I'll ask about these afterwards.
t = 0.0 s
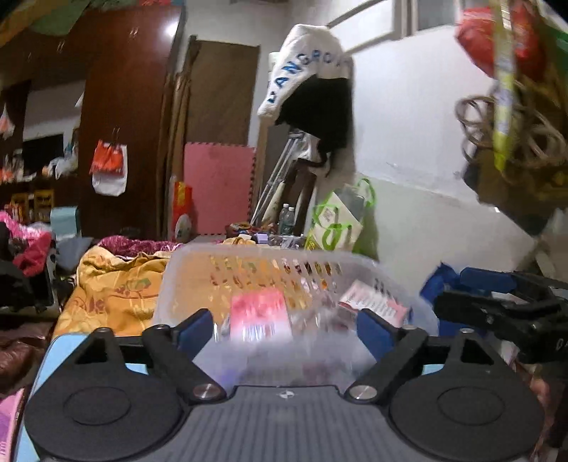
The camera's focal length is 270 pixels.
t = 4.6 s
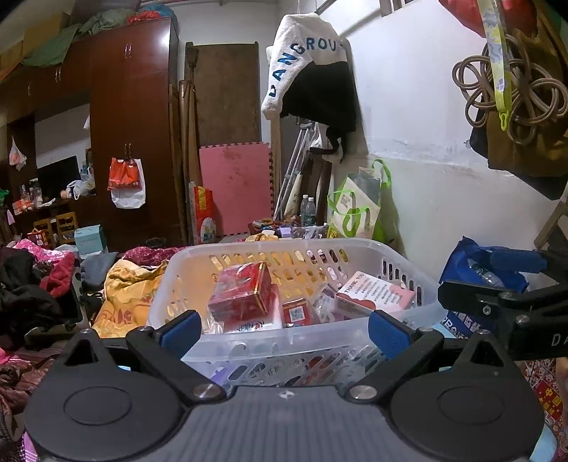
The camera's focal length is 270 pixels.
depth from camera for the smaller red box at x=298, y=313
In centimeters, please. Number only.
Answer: 22
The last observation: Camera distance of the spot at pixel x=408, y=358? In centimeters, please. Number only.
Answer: 8
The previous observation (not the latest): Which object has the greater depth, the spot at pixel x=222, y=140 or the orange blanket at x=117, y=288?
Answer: spot at pixel x=222, y=140
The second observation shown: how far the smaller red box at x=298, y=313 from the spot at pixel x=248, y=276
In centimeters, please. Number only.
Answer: 6
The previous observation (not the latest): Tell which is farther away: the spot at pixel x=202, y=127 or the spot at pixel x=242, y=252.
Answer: spot at pixel x=202, y=127
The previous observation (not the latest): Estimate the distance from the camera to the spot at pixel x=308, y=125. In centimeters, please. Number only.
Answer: 114
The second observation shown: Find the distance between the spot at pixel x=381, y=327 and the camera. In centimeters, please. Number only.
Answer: 12
